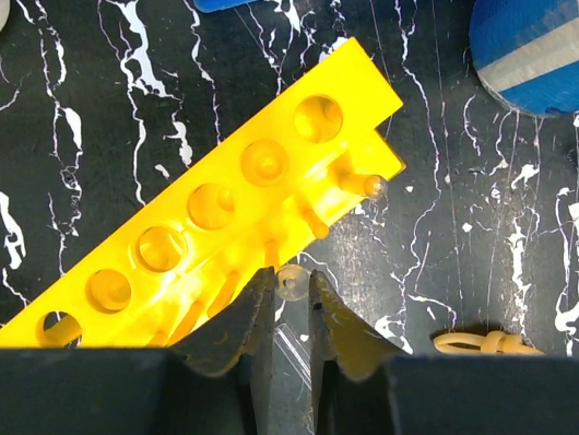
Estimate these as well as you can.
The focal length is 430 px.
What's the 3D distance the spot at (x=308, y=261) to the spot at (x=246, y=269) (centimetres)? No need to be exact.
4 cm
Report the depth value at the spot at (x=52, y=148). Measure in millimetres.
283 mm
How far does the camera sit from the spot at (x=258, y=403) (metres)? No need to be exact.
0.08 m
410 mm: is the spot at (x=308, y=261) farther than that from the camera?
no
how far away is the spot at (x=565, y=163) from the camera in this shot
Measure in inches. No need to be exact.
11 in
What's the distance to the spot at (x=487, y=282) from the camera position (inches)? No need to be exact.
12 in
